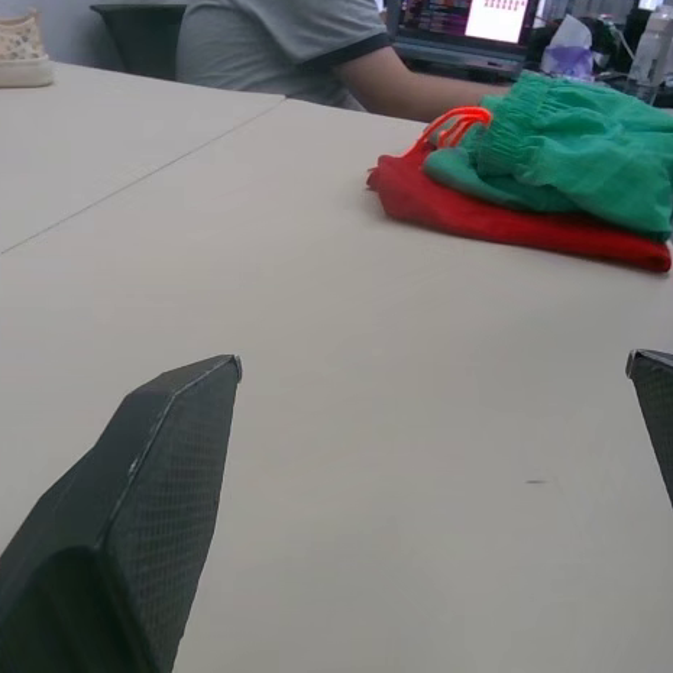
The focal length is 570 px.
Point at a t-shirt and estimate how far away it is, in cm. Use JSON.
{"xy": [258, 35], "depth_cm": 89.6}
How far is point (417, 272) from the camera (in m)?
0.332
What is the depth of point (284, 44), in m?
0.877
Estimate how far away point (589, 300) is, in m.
0.333
